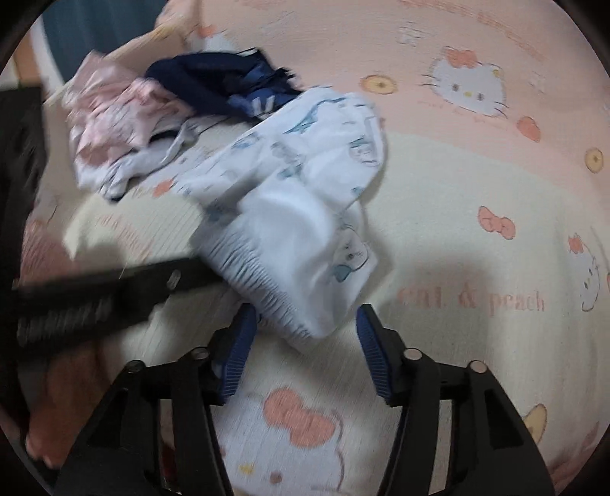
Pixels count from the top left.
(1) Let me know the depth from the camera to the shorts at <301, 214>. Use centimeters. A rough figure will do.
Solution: 12
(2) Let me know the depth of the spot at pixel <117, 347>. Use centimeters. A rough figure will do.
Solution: 14
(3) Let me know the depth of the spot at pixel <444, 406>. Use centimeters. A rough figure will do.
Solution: 10
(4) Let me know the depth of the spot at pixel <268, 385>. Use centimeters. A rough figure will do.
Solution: 13
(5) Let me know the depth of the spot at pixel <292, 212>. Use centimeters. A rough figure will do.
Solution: 12
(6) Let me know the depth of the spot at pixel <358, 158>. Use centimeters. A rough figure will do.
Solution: 19
